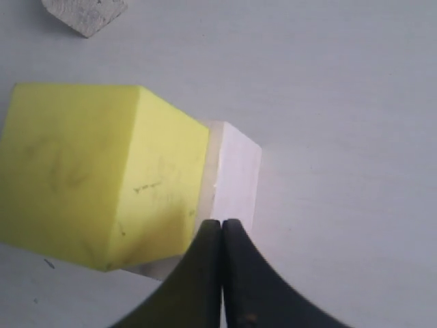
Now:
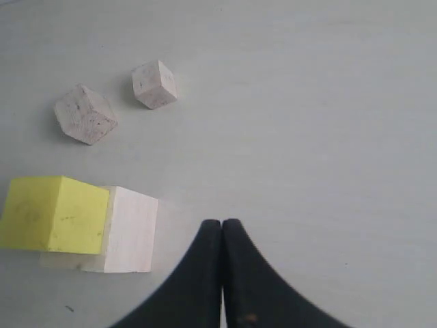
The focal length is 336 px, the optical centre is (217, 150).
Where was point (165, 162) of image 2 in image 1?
[199, 69]
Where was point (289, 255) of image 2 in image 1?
[401, 230]
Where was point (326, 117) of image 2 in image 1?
out of view
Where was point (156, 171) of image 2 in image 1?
[183, 82]
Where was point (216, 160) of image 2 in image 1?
[283, 71]
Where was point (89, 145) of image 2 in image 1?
[86, 37]
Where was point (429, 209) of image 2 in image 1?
out of view
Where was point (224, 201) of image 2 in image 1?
[292, 136]
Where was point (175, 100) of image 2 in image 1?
out of view
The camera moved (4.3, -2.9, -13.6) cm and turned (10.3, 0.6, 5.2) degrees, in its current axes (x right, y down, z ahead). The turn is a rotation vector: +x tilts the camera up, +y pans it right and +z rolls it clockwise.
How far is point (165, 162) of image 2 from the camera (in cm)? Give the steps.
Match in image 1: (199, 69)
Lens distortion: small
Without the rotation = (199, 69) rotated by (-10.3, -0.6, -5.2) degrees = (192, 133)
Parallax in y = 133 - 162 = -29 px
Pixels from centre = 133 - 150 = -17 px
Depth = (focal length * move down - pixels from centre * move ahead) / parallax = (336 * (-2.9) - (-17) * (-13.6)) / (-29) = (-974.4 - 231.2) / (-29) = -1205.6 / (-29) = 41.6 cm
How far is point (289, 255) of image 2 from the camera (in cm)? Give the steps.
Match in image 1: (401, 230)
Lens distortion: small
Without the rotation = (401, 230) rotated by (-10.3, -0.6, -5.2) degrees = (416, 278)
Parallax in x = 416 - 289 = 127 px
Pixels from centre = 416 - 217 = 199 px
Depth = (focal length * move right - pixels from centre * move ahead) / parallax = (336 * 4.3 - 199 * (-13.6)) / 127 = (1444.8 - (-2706.4)) / 127 = 4151.2 / 127 = 32.7 cm
